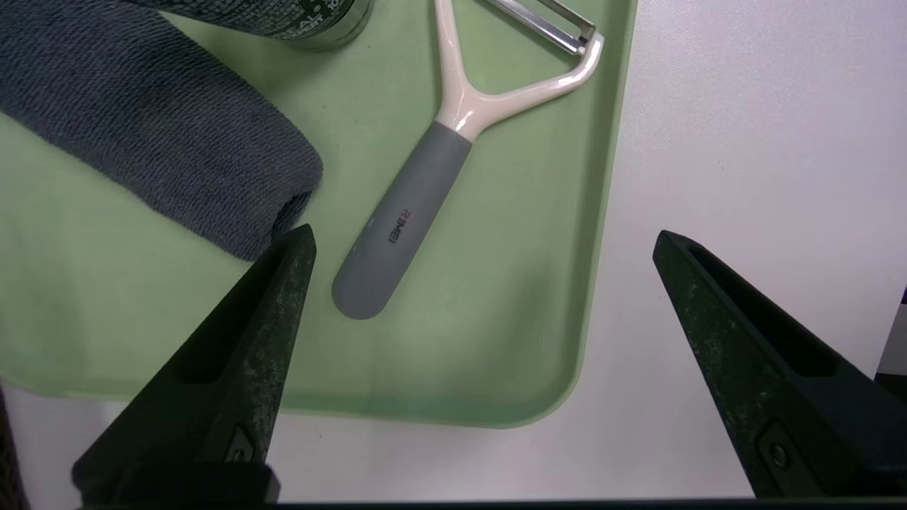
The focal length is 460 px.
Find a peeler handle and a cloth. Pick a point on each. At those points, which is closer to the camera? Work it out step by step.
Peeler handle: pixel (412, 219), depth ≈ 17.3 cm
Cloth: pixel (156, 134), depth ≈ 14.5 cm
Comparison: 14.5 < 17.3
Answer: cloth
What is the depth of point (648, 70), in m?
0.176
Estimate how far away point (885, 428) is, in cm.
6.5
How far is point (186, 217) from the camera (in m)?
0.159
